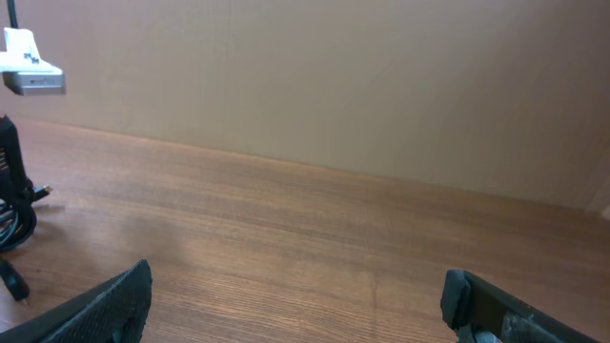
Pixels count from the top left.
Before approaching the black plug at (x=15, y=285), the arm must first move 25.5 centimeters to the left and 13.5 centimeters down.
